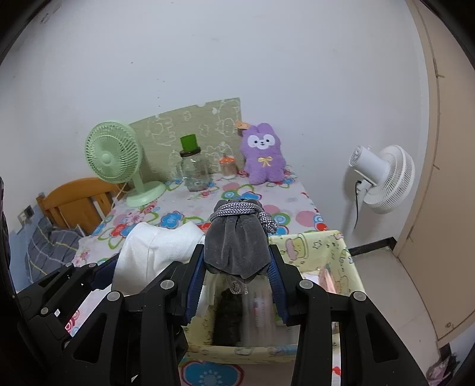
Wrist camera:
What horizontal direction, left or right, takes the grey velvet drawstring pouch at 236,243 to the white cloth at 150,247 in this picture?
left
Assess: is the grey velvet drawstring pouch at 236,243 narrow enough for a finger spread of 0.07m? (yes/no)
yes
